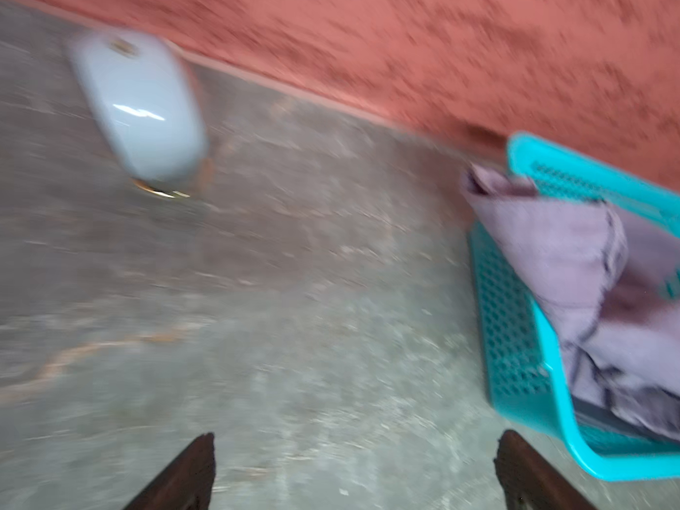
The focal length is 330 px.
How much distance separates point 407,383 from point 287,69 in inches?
13.22

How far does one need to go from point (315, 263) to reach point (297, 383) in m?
0.098

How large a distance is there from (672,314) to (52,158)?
479 millimetres

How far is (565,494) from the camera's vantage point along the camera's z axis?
6.6cm

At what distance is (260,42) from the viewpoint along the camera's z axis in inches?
13.98

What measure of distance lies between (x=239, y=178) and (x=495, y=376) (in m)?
0.294

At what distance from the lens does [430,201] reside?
38.0 cm

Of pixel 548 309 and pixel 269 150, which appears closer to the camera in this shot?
pixel 548 309

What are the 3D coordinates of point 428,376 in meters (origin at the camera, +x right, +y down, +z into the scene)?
(0.082, 0.104, 0.299)

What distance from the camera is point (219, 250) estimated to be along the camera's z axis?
279 mm

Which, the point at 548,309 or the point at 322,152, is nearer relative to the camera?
the point at 548,309

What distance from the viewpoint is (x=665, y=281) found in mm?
377

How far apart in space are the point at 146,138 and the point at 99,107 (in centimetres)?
2.6

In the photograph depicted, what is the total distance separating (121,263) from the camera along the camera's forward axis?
9.90 inches

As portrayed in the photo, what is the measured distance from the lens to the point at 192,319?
0.830 feet

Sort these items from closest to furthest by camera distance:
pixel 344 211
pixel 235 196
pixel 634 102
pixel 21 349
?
pixel 21 349
pixel 235 196
pixel 344 211
pixel 634 102

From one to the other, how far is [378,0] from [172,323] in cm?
31.9

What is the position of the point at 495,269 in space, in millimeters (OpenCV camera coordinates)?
(151, 13, 313)

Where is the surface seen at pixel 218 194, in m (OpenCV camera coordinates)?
(-0.105, -0.049, 0.297)

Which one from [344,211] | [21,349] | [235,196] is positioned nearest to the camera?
[21,349]

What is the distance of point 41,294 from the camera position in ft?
0.751

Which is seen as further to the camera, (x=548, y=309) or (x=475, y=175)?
(x=475, y=175)

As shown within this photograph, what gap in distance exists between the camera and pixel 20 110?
0.269 meters
